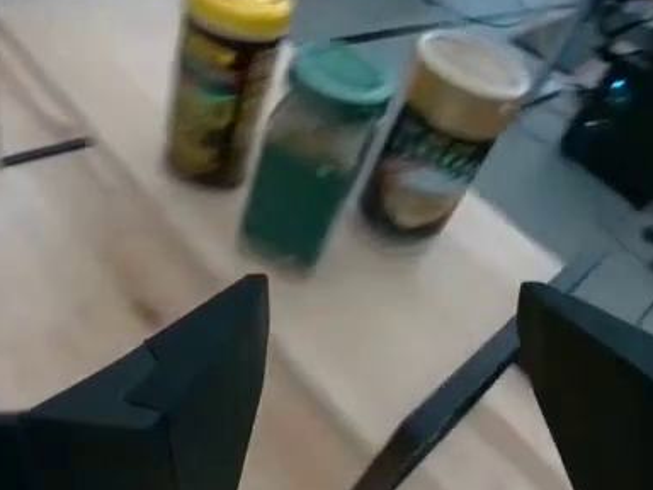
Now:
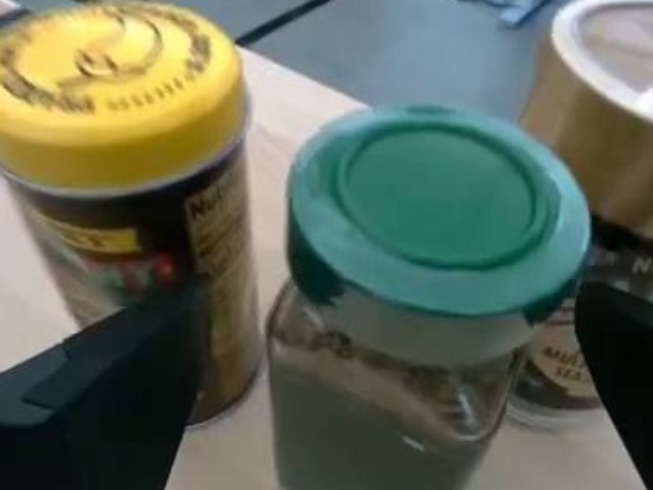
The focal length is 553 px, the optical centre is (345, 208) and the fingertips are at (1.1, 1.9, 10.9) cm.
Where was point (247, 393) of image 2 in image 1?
[238, 187]
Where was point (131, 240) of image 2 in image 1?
[230, 59]
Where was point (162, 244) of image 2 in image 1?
[239, 66]
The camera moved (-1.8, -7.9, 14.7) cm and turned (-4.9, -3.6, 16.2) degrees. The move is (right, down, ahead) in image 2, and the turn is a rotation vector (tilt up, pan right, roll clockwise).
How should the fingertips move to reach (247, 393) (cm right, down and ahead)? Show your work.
Match in image 1: (238, 187)
Lens distortion: small
Without the rotation = (238, 187) rotated by (4.9, 3.6, -16.2) degrees = (265, 166)
Shift in y = 166 - 393 = -227 px
Pixels from centre = 166 - 208 = -42 px
Depth = (focal length * move down - pixels from centre * move ahead) / shift = (553 * (-7.9) - (-42) * 14.7) / (-227) = (-4368.7 - (-617.4)) / (-227) = -3751.3 / (-227) = 16.5 cm
Right of the camera = (x - centre x) * depth / focal length = (247 - 345) * 16.5 / 553 = -2.9 cm
Down from the camera = (y - centre y) * depth / focal length = (393 - 208) * 16.5 / 553 = 5.5 cm
From the fingertips = (right, down, depth) - fingertips = (-2.9, 5.5, 16.5) - (1.1, 1.9, 10.9) = (-4.0, 3.6, 5.6) cm
Between the fingers? no
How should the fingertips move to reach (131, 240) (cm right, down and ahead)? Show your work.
Match in image 1: (230, 59)
Lens distortion: small
Without the rotation = (230, 59) rotated by (4.9, 3.6, -16.2) degrees = (219, 44)
Shift in y = 44 - 240 = -196 px
Pixels from centre = 44 - 208 = -164 px
Depth = (focal length * move down - pixels from centre * move ahead) / shift = (553 * (-7.9) - (-164) * 14.7) / (-196) = (-4368.7 - (-2410.8)) / (-196) = -1957.9 / (-196) = 10.0 cm
Right of the camera = (x - centre x) * depth / focal length = (131 - 345) * 10.0 / 553 = -3.9 cm
Down from the camera = (y - centre y) * depth / focal length = (240 - 208) * 10.0 / 553 = 0.6 cm
From the fingertips = (right, down, depth) - fingertips = (-3.9, 0.6, 10.0) - (1.1, 1.9, 10.9) = (-5.0, -1.3, -0.9) cm
Between the fingers? maybe
